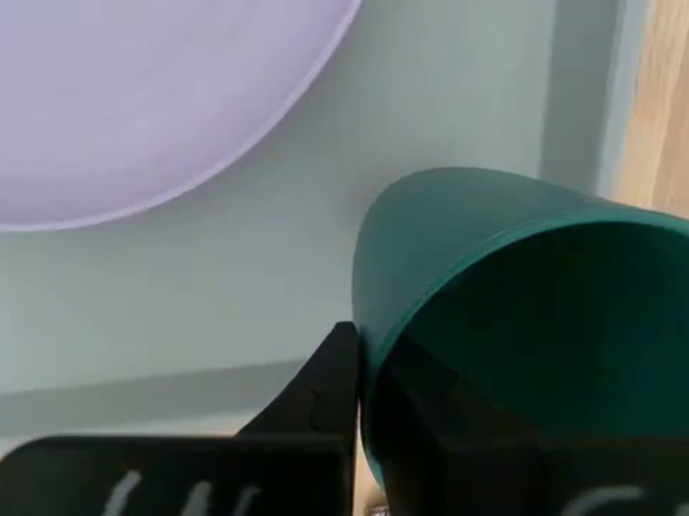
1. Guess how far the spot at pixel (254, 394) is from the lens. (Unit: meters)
It's about 0.23 m away.
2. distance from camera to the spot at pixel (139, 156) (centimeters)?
18 cm or so.
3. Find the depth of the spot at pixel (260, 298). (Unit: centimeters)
Maybe 21 cm.
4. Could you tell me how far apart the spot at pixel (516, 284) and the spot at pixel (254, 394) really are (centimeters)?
Close to 13 cm.
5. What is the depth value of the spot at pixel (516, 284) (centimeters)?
The camera is 16 cm from the spot at pixel (516, 284).
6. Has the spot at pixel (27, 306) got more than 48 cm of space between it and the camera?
no
